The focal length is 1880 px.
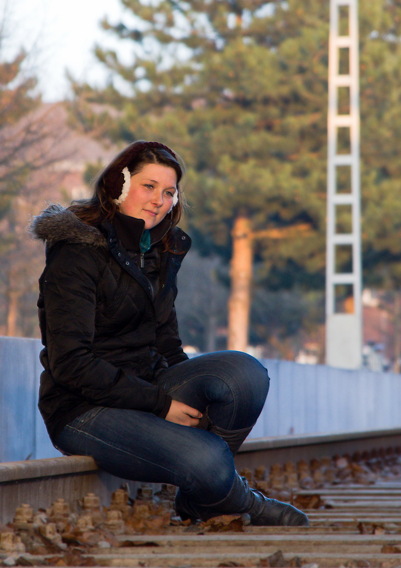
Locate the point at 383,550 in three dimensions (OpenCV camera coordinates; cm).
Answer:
(58, 84, 595)

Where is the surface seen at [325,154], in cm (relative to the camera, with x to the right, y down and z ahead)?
(382, -397, 5762)

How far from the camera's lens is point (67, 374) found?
22.3 feet

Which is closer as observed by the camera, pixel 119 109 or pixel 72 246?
pixel 72 246

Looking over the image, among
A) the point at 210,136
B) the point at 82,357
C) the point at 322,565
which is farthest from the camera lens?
the point at 210,136

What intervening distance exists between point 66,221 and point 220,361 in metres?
0.93

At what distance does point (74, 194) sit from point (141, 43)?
5.45 meters

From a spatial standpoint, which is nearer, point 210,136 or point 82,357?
point 82,357

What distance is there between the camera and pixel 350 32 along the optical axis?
38409 millimetres

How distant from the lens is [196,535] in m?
6.58

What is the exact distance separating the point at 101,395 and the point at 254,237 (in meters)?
55.7

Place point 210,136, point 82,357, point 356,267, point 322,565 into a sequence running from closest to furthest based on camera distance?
1. point 322,565
2. point 82,357
3. point 356,267
4. point 210,136

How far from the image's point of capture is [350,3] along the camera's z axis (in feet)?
125

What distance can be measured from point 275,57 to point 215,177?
14.7ft

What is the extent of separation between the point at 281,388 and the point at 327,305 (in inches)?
893

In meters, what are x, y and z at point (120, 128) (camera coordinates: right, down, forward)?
(-2.46, -4.78, 57.97)

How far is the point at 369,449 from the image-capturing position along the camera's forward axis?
60.5 ft

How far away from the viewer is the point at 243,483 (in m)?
7.19

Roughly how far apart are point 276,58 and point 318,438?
44.3 metres

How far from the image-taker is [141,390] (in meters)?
7.02

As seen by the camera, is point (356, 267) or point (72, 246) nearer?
point (72, 246)

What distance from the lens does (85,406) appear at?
7142mm

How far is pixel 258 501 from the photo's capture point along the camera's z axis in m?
7.27
